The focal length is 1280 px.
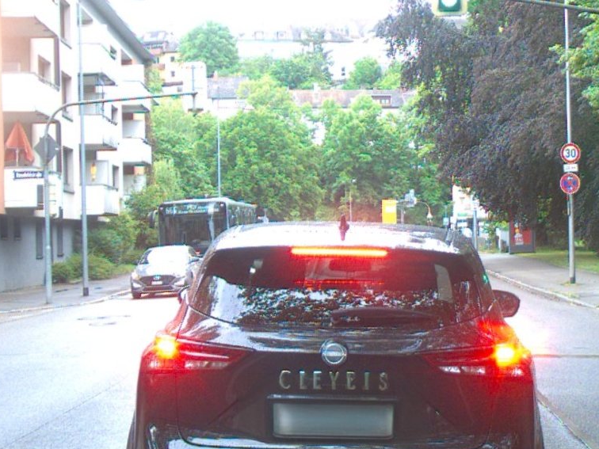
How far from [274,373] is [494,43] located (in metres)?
54.6

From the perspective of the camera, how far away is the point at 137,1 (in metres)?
39.8

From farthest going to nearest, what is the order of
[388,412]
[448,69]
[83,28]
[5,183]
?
[448,69] → [83,28] → [5,183] → [388,412]

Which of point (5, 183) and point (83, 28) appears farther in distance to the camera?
point (83, 28)

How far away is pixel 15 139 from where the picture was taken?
40.1m

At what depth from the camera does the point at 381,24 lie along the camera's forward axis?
210 ft

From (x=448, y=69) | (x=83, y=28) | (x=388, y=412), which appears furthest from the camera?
(x=448, y=69)

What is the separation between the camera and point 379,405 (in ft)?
16.8

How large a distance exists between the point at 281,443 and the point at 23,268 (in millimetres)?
39580

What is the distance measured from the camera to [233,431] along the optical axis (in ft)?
16.9

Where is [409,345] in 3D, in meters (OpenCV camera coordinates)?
(0.44, 0.46, 5.10)

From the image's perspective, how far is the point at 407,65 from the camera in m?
65.6

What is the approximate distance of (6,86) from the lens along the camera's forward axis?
3983 centimetres

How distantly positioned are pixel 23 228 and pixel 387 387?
40.0 meters

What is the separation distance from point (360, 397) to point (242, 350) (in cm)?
51

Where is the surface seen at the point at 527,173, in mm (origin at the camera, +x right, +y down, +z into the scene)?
(10261, -2218, 57133)

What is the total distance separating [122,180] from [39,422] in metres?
54.3

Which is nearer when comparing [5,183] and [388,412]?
[388,412]

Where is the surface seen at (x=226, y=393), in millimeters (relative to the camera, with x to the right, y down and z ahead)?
(-290, 643, 5141)

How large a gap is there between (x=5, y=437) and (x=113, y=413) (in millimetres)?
1415

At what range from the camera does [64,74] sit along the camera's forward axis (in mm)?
50146

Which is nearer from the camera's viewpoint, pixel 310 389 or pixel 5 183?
pixel 310 389

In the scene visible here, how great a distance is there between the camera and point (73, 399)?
1287 cm
